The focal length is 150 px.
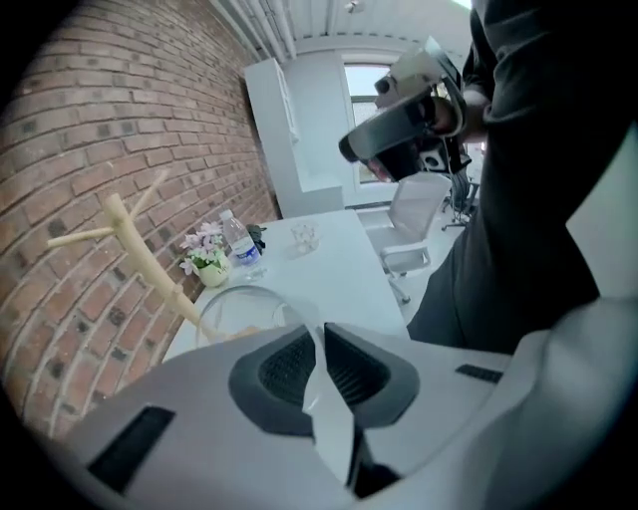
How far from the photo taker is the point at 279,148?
1065mm

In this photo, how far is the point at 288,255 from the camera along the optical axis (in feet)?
1.778

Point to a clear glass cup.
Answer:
(239, 316)

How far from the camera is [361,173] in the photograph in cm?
258.1

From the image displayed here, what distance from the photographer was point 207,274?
43.3 centimetres

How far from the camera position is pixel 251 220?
0.940m

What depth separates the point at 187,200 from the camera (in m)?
0.442

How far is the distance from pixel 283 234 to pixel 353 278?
420mm

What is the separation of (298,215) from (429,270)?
1.412m

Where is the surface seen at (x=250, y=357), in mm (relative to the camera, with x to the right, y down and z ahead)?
(-33, 51, 62)

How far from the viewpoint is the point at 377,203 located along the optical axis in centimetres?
274.3

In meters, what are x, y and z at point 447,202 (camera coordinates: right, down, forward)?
(2.428, -0.974, 2.247)

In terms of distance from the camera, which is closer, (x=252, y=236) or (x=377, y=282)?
(x=377, y=282)

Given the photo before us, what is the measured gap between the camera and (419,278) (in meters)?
1.268

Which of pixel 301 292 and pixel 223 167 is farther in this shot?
pixel 223 167

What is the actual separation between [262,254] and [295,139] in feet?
4.827

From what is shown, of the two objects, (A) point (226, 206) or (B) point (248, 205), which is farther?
(B) point (248, 205)

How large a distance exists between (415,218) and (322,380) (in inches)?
39.53
